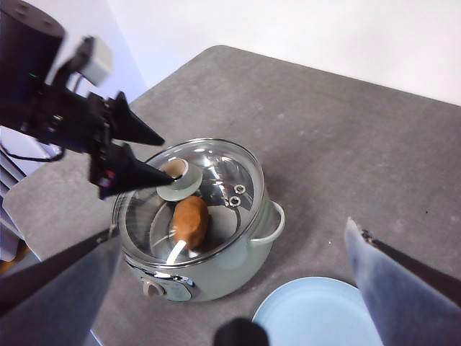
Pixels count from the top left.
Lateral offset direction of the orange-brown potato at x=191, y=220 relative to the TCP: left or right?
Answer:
left
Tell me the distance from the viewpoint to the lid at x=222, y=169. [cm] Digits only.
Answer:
56.6
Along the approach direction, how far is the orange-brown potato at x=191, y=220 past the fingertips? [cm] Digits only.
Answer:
32.5
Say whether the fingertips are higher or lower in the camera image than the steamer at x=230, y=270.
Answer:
higher
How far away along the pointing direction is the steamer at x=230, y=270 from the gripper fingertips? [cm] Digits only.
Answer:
25.9
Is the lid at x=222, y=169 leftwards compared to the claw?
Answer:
yes
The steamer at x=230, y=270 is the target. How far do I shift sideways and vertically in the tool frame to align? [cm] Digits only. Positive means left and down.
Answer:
(+0.7, +22.2)
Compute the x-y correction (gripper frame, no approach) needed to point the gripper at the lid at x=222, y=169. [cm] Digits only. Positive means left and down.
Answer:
(+2.2, +12.8)
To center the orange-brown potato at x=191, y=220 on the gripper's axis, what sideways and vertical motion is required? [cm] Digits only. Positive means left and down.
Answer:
(+6.9, +17.9)
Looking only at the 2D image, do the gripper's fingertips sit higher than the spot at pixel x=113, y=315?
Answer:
yes
